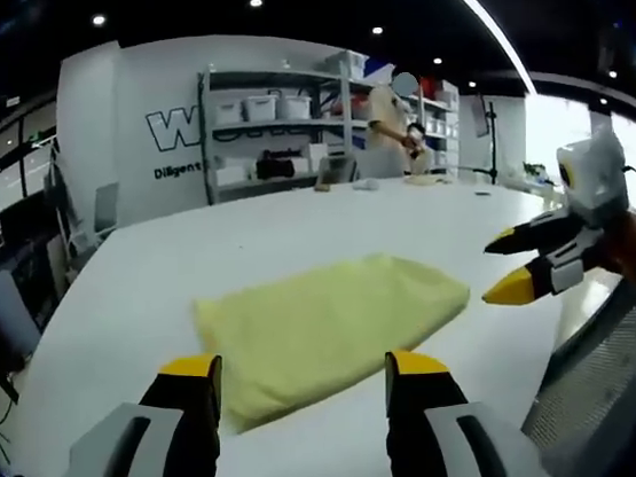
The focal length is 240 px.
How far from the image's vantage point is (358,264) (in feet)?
1.426

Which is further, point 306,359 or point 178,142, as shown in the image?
point 178,142

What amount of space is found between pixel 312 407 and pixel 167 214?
8.794ft

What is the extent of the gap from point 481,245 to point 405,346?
40.5cm

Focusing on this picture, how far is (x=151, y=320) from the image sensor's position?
291 mm

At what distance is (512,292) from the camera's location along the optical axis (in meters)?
0.142

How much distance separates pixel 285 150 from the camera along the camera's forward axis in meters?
2.877

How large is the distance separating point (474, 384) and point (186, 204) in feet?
9.081

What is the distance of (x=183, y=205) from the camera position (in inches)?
92.85

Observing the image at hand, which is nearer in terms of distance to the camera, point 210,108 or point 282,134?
point 210,108

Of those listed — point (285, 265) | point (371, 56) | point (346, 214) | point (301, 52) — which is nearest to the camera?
point (285, 265)

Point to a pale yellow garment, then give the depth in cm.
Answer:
(324,328), 28.1 cm

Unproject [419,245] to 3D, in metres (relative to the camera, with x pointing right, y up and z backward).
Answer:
(0.229, -0.015, -0.513)

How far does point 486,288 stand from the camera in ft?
1.096

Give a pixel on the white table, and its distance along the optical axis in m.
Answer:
(279, 225), 0.692 m

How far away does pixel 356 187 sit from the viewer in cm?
118.9

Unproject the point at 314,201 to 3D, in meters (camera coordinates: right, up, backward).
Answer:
(-0.013, 0.148, -0.960)

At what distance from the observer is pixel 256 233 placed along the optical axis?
2.082ft

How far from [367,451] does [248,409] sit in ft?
0.350

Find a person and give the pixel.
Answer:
(387, 127)
